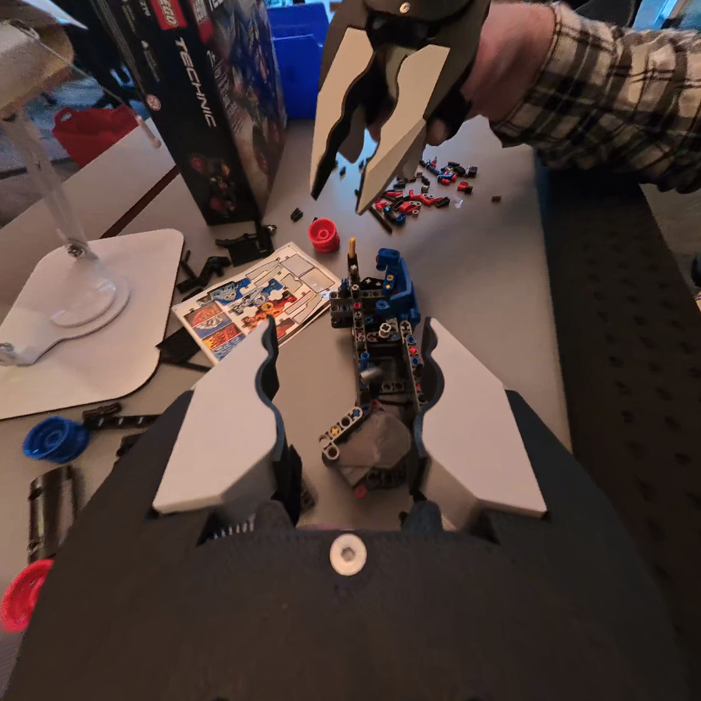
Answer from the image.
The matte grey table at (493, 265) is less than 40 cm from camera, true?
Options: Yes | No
Yes
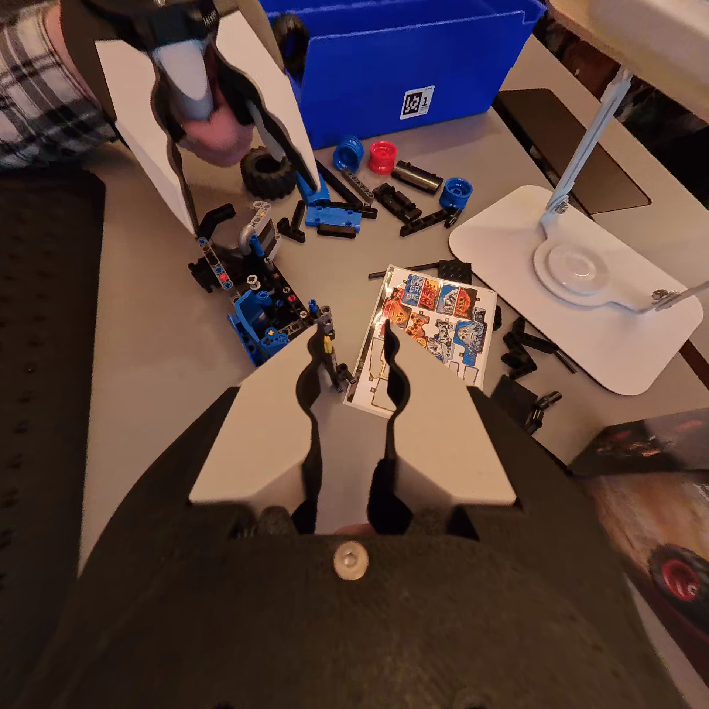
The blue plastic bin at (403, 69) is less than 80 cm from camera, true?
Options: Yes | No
Yes
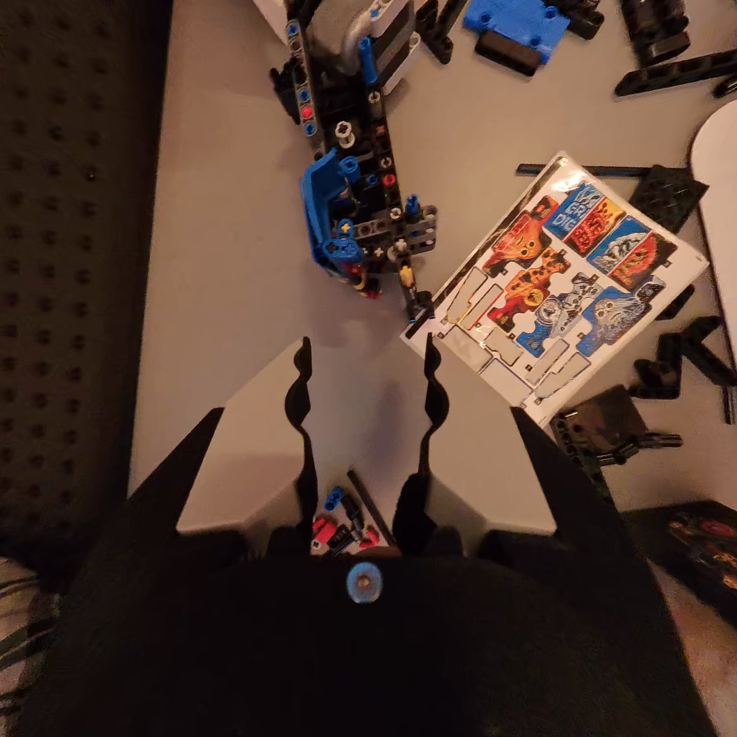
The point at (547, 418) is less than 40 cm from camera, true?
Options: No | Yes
Yes
